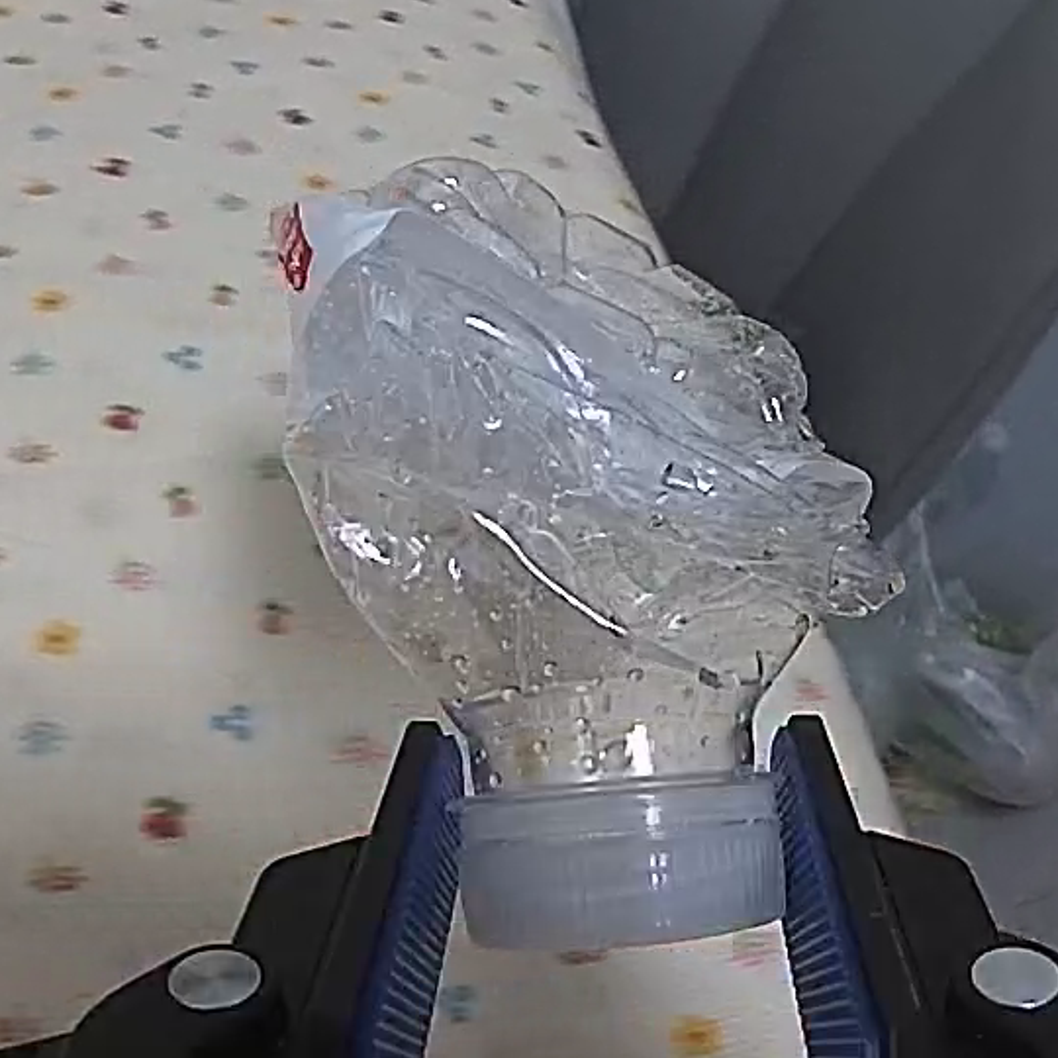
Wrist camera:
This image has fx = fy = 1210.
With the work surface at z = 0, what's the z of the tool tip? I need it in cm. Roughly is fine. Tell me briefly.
The tips are 7 cm up.
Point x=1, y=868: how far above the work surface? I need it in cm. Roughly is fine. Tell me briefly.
Its height is 0 cm.
